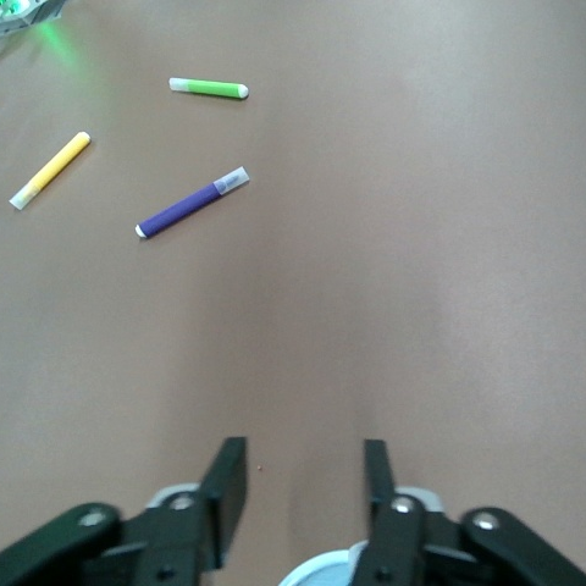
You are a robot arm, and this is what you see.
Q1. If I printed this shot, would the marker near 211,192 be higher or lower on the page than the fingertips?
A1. The marker near 211,192 is higher in the shot.

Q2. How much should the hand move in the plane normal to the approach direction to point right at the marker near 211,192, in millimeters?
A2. You'd move 119 millimeters to the left and 128 millimeters up.

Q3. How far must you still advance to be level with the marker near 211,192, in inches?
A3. Around 13.8 inches forward.

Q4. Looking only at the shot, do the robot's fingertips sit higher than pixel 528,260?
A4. No.

